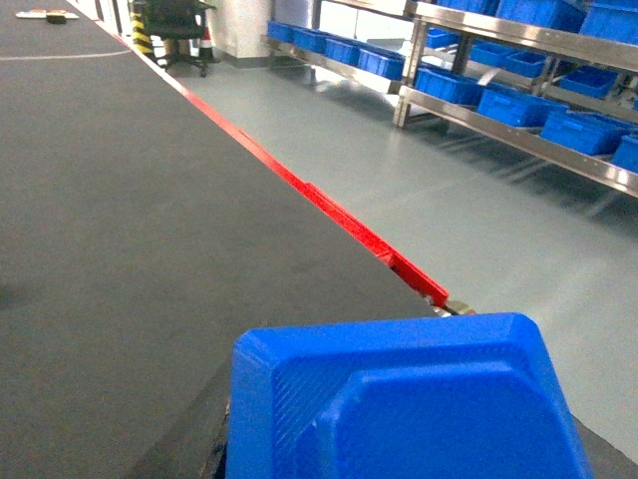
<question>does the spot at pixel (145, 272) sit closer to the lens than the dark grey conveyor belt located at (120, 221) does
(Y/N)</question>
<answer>Y.</answer>
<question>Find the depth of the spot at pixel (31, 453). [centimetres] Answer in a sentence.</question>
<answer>From the lens, the spot at pixel (31, 453) is about 30.9 cm away.</answer>
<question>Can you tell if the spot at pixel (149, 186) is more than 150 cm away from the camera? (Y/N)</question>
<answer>N.</answer>
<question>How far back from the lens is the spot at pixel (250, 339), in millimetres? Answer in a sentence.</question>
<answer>In this image, the depth of the spot at pixel (250, 339) is roughly 72 mm.</answer>
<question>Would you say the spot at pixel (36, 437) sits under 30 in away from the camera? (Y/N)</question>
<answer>Y.</answer>
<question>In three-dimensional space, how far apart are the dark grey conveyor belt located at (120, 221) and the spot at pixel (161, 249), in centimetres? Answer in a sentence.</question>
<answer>A straight line from the dark grey conveyor belt located at (120, 221) to the spot at pixel (161, 249) would be 9.8 cm long.</answer>
